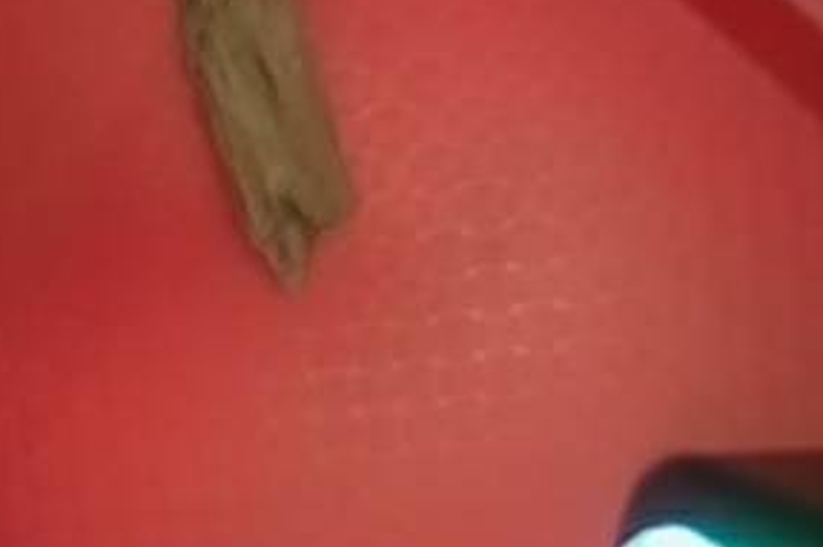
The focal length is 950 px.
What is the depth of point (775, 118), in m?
0.17
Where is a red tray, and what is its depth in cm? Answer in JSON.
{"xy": [270, 545], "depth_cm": 18.6}
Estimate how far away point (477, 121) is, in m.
0.18
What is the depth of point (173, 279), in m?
0.18
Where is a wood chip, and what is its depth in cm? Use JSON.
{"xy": [250, 58], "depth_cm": 16.5}
